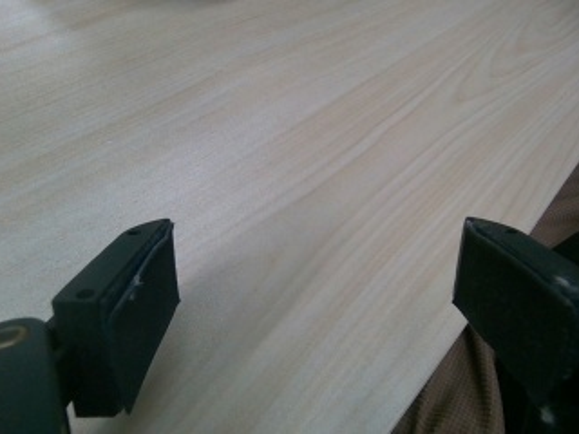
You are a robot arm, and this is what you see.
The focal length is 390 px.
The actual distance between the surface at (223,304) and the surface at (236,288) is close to 7 millimeters.
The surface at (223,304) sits 130 millimeters from the camera.
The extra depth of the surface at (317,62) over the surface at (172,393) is 75 millimeters.
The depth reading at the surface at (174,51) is 165 millimeters.
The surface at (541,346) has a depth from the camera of 71 millimeters.
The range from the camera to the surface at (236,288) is 134 millimeters.
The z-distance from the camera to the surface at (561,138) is 232 millimeters.
